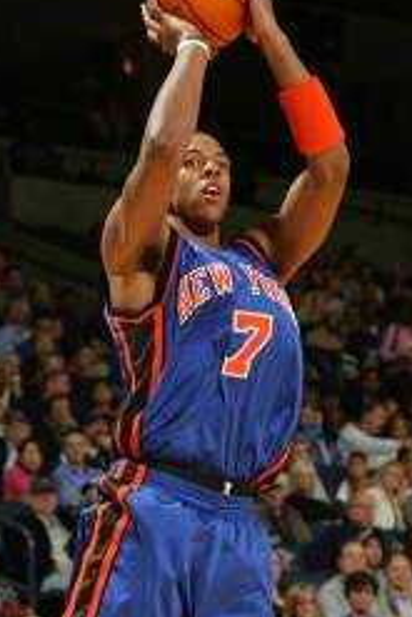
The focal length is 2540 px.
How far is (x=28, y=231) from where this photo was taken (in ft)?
76.4

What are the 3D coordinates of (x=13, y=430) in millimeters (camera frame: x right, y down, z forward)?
(-1186, 754, 15670)

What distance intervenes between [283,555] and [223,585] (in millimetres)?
8937

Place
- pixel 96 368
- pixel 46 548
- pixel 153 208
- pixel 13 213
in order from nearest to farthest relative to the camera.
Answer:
pixel 153 208, pixel 46 548, pixel 96 368, pixel 13 213

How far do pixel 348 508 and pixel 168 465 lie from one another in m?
9.82

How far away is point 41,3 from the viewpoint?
26783 mm

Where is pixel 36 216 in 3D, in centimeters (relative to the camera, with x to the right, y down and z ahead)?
(-160, -87, 2415)

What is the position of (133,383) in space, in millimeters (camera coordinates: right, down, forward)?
(-180, 186, 6302)

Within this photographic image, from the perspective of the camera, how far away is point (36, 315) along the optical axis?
61.0ft

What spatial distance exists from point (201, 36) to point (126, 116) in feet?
66.3

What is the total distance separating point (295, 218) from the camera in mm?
6724

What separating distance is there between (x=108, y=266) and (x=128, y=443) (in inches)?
18.2

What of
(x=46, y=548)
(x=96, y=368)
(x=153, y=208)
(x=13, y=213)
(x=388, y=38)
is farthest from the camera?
(x=388, y=38)

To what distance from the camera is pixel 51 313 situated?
18430mm

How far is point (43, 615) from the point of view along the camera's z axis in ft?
46.9

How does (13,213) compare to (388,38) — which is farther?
(388,38)

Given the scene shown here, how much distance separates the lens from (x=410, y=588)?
14.9m

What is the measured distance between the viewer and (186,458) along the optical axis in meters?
6.27

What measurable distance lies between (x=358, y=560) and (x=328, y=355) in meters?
5.18

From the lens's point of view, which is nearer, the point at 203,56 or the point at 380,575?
the point at 203,56

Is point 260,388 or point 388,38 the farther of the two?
point 388,38

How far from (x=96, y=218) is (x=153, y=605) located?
18.3 metres

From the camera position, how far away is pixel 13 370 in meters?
16.6
